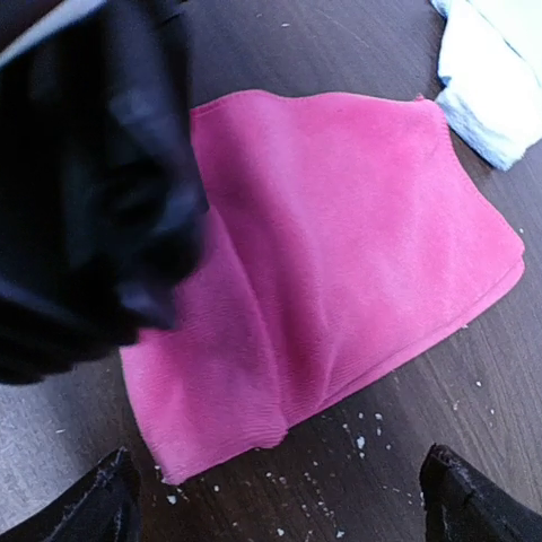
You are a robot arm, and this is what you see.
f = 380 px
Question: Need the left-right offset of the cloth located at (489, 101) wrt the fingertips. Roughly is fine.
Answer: right: 17 centimeters

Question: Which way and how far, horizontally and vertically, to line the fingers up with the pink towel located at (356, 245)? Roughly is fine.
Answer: right: 4 centimeters, up: 3 centimeters

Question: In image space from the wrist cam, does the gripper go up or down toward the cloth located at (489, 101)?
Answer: up

